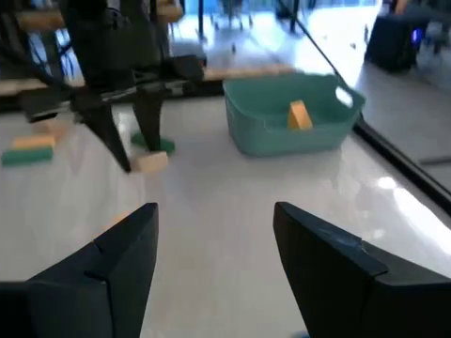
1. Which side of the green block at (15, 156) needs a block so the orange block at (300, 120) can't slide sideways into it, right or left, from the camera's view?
right
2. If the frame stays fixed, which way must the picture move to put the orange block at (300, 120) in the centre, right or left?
left
